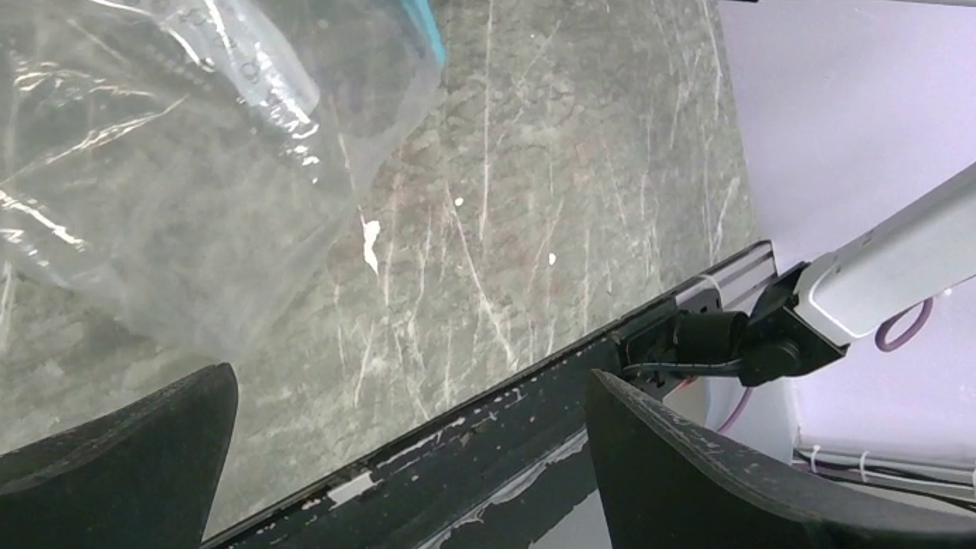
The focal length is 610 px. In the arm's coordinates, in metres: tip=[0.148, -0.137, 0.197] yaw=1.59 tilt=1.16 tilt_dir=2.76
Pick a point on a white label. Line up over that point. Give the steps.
White label: at (196, 6)
Where the gripper would land: (159, 379)
Gap right in the picture ≈ 0.005 m
Gap up in the picture ≈ 0.191 m
Picture right, in the arm's axes = (cos(yaw), sin(yaw)) = (cos(1.59), sin(1.59)) = (-0.019, 1.000)
Picture up, in the arm's axes = (-sin(yaw), cos(yaw)) = (-1.000, -0.019)
Move = gap right · picture right + gap up · picture up = 0.005 · (-0.019, 1.000) + 0.191 · (-1.000, -0.019) = (-0.191, 0.001) m
Target = tip + move = (0.148, -0.137) + (-0.191, 0.001) = (-0.043, -0.136) m
Distance to move = √((-0.191)² + 0.001²) = 0.191 m
Lined up already (within 0.02 m)? 0.191 ≥ 0.02, so no
